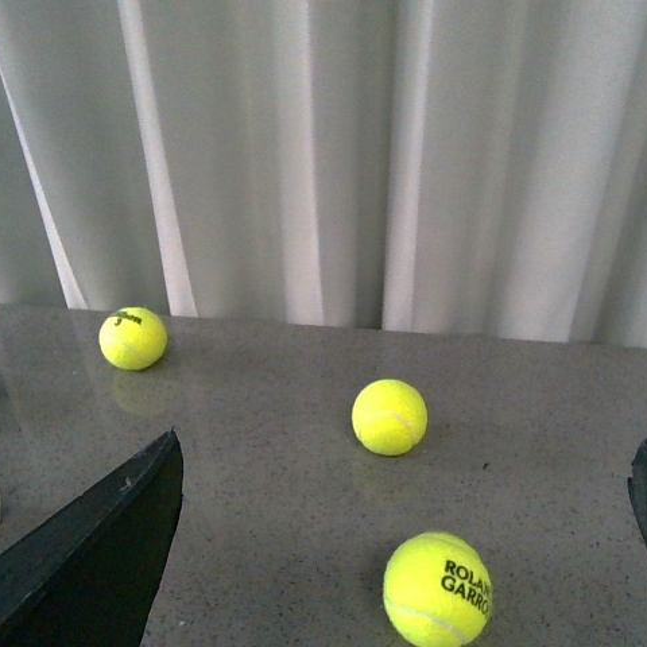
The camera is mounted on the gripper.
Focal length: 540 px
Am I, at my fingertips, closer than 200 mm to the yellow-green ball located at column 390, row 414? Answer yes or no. no
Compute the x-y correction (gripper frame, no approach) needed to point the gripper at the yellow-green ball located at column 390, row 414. 22 mm right, 219 mm down
